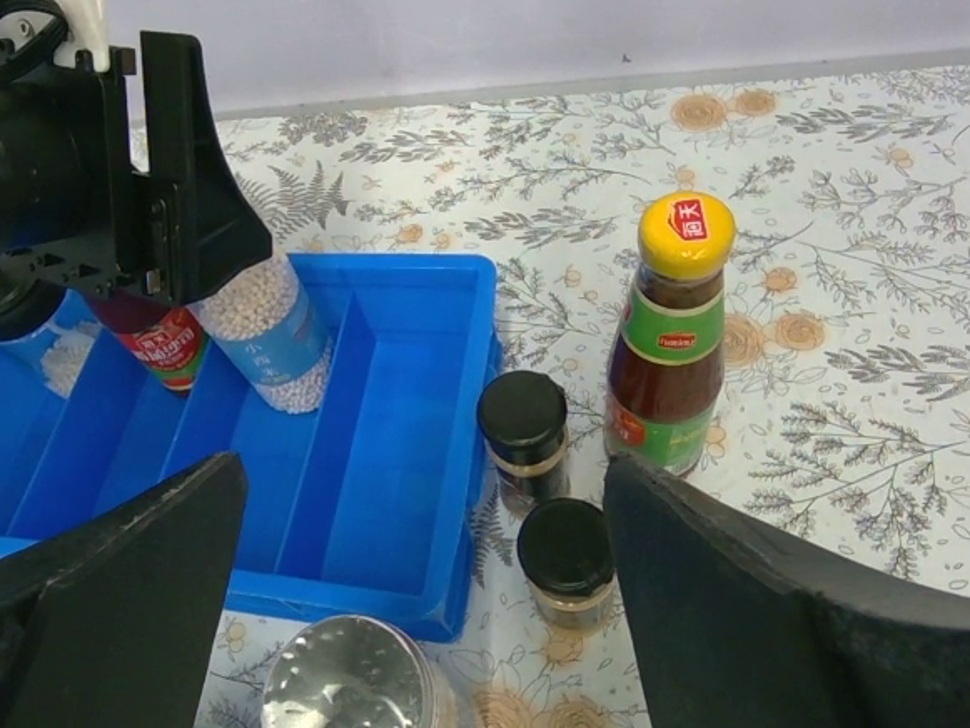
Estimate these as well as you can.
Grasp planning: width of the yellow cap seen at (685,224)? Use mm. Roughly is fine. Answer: 32
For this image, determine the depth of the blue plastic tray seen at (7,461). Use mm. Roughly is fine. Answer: 497
